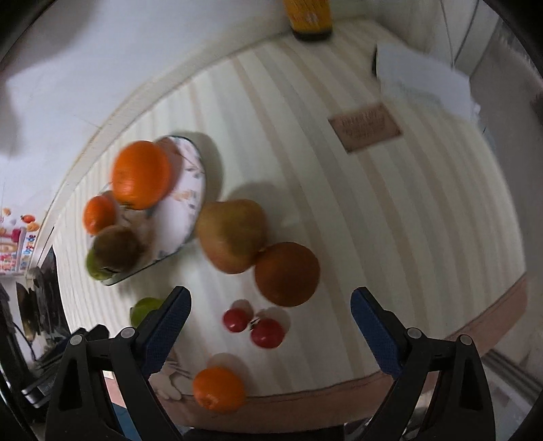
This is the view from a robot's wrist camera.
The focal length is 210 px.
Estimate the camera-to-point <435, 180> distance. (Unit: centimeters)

approx. 16.7 cm

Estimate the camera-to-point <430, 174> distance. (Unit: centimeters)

approx. 16.9 cm

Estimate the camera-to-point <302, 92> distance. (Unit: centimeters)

approx. 21.4 cm

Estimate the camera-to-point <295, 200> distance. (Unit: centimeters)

approx. 20.6 cm

